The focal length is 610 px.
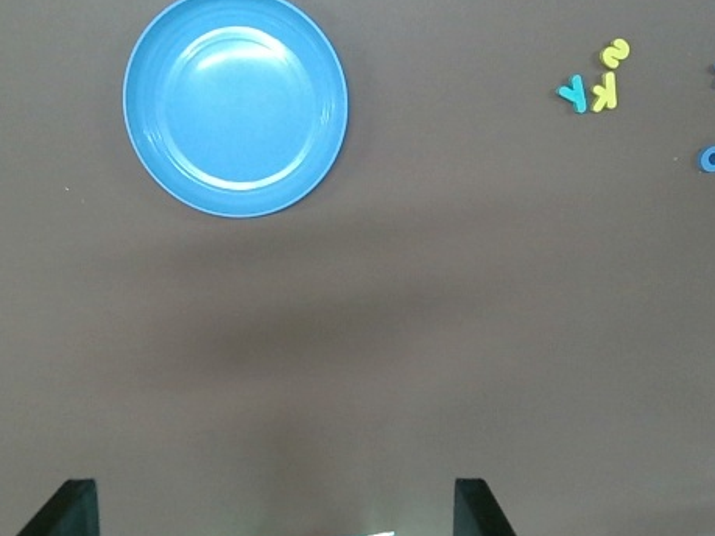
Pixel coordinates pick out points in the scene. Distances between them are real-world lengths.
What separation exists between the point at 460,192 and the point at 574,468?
1.152ft

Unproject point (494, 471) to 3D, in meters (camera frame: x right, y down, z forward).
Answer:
(0.154, 0.229, 0.692)

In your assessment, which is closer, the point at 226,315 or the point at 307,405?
the point at 226,315

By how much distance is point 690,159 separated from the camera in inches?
24.02

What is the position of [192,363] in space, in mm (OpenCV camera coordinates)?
(-172, 99, 616)

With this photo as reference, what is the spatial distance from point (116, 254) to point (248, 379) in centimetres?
18.5

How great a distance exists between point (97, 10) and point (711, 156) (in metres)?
0.59

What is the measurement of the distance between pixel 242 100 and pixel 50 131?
0.18m

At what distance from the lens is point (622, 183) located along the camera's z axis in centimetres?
61.0

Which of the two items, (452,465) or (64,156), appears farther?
(452,465)

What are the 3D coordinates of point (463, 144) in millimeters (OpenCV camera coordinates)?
(100, -118, 580)

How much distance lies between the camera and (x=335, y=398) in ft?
2.12

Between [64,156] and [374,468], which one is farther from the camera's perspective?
[374,468]

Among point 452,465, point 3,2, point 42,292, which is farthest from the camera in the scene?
point 452,465

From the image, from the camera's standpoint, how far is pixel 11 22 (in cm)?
50.4

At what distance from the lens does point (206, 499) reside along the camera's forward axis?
2.184ft

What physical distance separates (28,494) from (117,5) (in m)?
0.52

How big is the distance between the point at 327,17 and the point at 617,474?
1.931ft

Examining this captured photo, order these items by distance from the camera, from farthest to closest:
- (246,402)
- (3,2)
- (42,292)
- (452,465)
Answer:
(452,465) > (246,402) > (42,292) > (3,2)

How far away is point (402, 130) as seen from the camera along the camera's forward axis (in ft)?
1.87

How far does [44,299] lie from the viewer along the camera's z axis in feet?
1.90

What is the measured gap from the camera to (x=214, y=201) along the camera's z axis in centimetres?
55.5

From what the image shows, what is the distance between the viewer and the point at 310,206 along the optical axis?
0.58 metres
